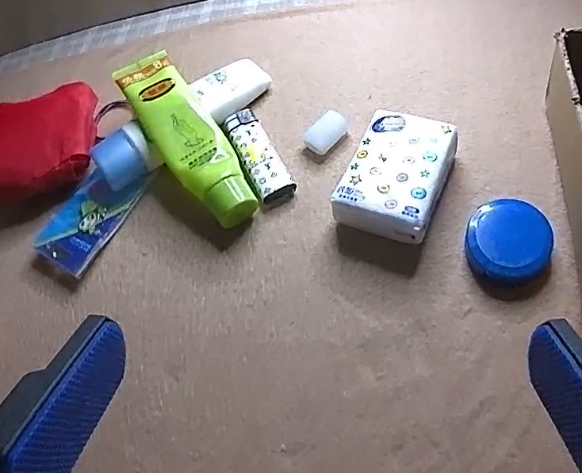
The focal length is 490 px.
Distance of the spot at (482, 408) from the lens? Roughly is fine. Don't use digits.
Nine inches.
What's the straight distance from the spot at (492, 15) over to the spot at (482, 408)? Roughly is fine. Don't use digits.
Twelve inches.
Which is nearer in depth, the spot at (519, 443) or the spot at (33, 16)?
The spot at (519, 443).
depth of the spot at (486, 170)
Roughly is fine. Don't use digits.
Eleven inches.
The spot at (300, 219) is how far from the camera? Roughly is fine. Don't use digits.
Twelve inches.
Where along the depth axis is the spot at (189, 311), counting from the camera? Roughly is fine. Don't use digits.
Eleven inches.
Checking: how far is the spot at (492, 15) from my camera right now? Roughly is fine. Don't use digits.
Fourteen inches.
